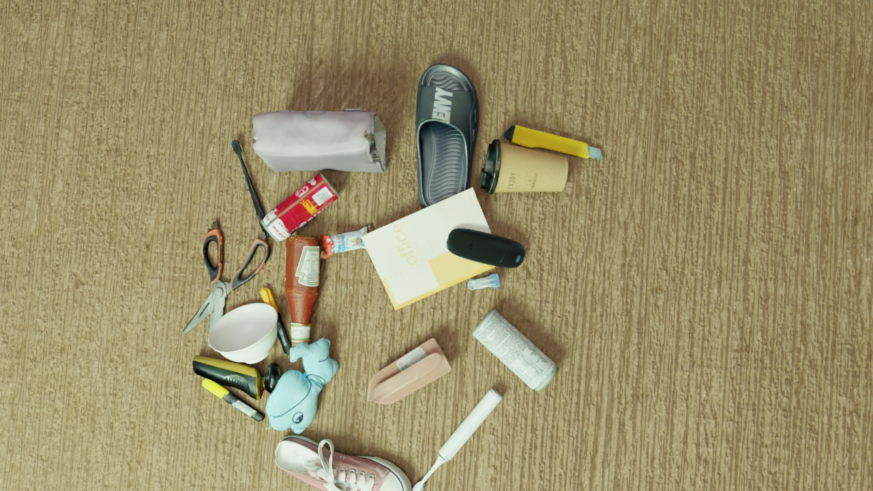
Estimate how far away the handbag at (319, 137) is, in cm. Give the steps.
Edges: (253, 141), (385, 141)
True size across the view ≈ 22.0 cm
Size in pixels = 385 - 253 = 132 px
Focal length ≈ 630 px
Distance from the camera = focal length · true size / size in pixels = 630 · 22.0 / 132 = 105.0 cm
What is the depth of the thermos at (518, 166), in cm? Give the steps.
Edges: (484, 164), (565, 184)
True size across the view ≈ 14.1 cm
Size in pixels = √((565 - 484)² + (184 - 164)²) = 83 px
Distance from the camera = focal length · true size / size in pixels = 630 · 14.1 / 83 = 107.0 cm
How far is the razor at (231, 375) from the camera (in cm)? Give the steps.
Edges: (192, 365), (281, 374)
True size across the view ≈ 15.2 cm
Size in pixels = √((281 - 192)² + (374 - 365)²) = 89 px
Distance from the camera = focal length · true size / size in pixels = 630 · 15.2 / 89 = 107.6 cm
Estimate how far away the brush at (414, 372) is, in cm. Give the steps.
Edges: (367, 398), (444, 354)
True size across the view ≈ 14.8 cm
Size in pixels = √((444 - 367)² + (398 - 354)²) = 89 px
Distance from the camera = focal length · true size / size in pixels = 630 · 14.8 / 89 = 104.8 cm
